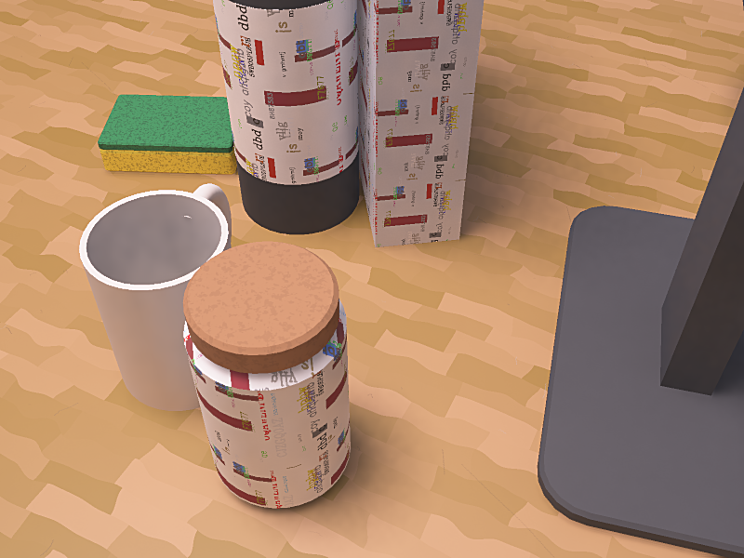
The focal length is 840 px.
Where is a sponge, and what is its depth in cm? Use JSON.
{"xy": [168, 135], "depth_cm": 54.8}
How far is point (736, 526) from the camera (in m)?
0.371
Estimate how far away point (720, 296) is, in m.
0.374
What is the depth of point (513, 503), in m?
0.390
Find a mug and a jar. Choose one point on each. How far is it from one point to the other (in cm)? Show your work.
Mug: pixel (152, 256), depth ≈ 43.2 cm
Jar: pixel (271, 371), depth ≈ 31.4 cm
Gap across the image ≈ 8.8 cm
Depth gap = 43.2 - 31.4 = 11.8 cm
Distance = √(gap across the image² + depth gap²) = √(8.8² + 11.8²) = 14.7 cm
